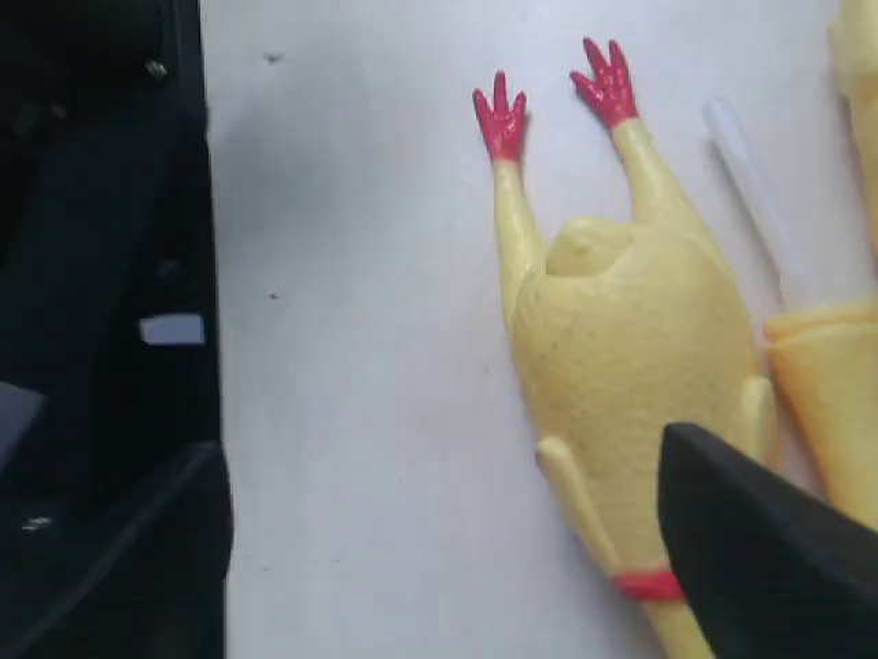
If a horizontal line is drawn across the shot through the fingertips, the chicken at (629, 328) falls above it.
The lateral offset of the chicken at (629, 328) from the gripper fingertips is 0.06 meters right.
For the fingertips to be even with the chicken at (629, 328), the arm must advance 0.10 meters.
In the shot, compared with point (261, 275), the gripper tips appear lower.
